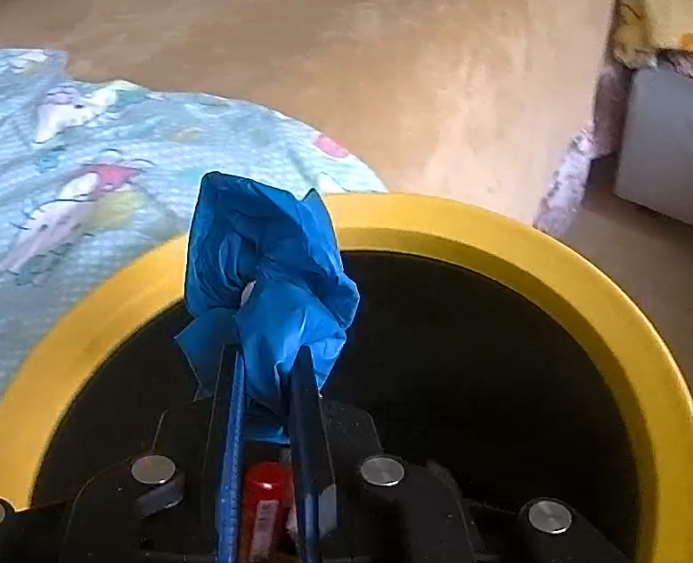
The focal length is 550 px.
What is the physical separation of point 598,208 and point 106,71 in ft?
2.503

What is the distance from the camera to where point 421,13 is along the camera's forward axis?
466 millimetres

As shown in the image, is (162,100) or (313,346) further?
(162,100)

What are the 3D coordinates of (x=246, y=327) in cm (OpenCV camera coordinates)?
(-2.2, 1.0, 11.8)

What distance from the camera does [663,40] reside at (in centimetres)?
62.3

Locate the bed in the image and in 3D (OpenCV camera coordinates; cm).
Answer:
(359, 19), at (1.8, -24.6, 47.6)

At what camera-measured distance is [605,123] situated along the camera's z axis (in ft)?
2.490

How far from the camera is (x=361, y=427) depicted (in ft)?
0.320

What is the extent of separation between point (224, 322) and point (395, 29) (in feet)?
1.315

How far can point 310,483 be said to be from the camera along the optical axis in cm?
8.0

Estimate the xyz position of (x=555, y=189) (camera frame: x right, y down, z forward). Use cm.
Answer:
(27.9, -11.5, 67.9)

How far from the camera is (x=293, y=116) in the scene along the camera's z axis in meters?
0.381

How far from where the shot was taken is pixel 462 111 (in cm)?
43.7

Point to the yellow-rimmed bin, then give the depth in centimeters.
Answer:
[609, 303], 19.1 centimeters

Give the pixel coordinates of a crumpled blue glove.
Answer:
(264, 286)

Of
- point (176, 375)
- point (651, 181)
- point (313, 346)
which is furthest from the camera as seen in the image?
point (651, 181)

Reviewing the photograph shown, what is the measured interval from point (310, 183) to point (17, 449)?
234mm

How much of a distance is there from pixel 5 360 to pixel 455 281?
222 millimetres

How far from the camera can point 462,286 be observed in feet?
0.785

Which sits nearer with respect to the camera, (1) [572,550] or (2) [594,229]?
(1) [572,550]
